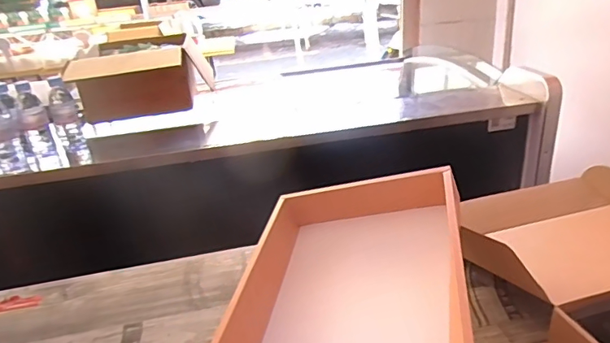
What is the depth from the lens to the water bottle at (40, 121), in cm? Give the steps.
Edges: (22, 81), (46, 169)
Real span across the view ~ 22.6 cm
Span in pixels = sqrt((46 - 22)**2 + (169 - 81)**2) = 91 px
Focal length ~ 460 px
Distance = focal length * real span / span in pixels = 460 * 22.6 / 91 = 114.2 cm
